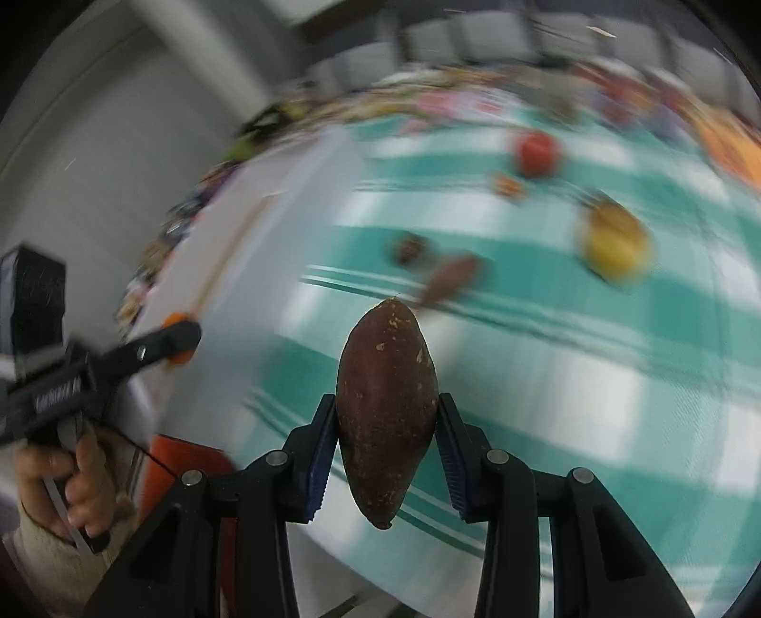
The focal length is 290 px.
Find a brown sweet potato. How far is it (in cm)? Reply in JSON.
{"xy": [386, 389], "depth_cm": 9.2}
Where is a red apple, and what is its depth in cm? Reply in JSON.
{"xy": [537, 149], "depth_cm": 25.4}
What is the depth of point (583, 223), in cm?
24.1
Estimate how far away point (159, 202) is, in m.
1.98
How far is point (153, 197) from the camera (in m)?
1.90
